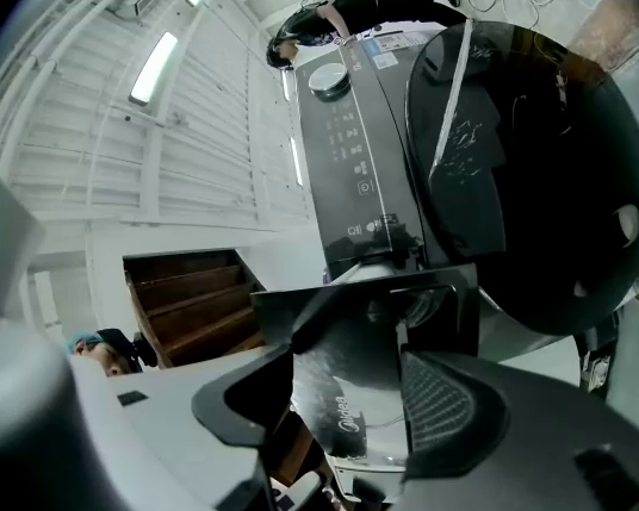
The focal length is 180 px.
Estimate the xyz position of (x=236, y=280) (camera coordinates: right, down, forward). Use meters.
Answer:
(-0.943, 0.278, 1.983)

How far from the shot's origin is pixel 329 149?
231 mm

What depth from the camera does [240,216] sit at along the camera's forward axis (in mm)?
2515

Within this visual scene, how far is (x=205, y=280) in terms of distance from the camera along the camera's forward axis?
5.310 ft

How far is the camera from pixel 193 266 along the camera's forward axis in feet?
5.565

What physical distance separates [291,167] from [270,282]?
3.251 meters

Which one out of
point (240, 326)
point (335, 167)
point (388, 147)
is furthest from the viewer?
point (240, 326)

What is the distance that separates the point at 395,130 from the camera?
0.191 meters

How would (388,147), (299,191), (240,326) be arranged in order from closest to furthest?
(388,147) → (240,326) → (299,191)

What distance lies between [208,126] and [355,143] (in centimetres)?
296.5

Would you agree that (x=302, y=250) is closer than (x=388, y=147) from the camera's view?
No

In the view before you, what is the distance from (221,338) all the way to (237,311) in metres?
0.416

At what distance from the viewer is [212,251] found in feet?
6.403

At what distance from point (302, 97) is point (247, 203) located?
2741 millimetres

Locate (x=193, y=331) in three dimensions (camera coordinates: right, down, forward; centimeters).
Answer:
(-100.4, 58.6, 123.8)

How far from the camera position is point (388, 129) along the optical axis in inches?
7.67

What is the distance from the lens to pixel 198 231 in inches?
63.78

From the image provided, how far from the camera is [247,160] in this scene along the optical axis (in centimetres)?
281.2

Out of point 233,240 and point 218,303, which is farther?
point 233,240

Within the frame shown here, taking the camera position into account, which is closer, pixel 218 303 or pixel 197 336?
pixel 197 336

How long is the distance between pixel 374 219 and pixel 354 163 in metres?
0.079

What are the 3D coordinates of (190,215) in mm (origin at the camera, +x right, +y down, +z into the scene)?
(-1433, -446, 1798)

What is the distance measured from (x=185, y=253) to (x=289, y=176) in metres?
3.048
